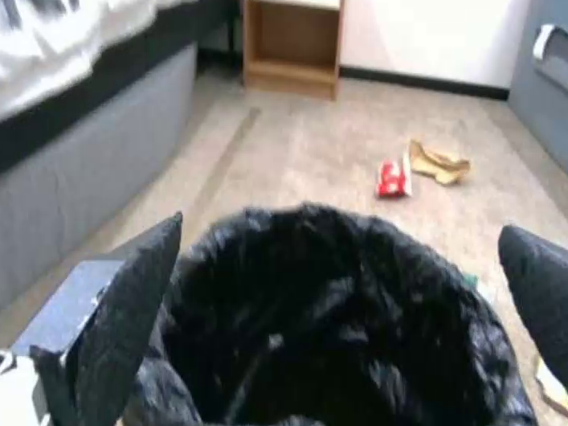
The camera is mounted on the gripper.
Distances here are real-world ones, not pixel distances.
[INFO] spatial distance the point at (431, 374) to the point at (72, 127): 27.1 in
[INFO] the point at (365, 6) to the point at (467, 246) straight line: 46.6 in
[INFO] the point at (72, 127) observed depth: 29.2 in
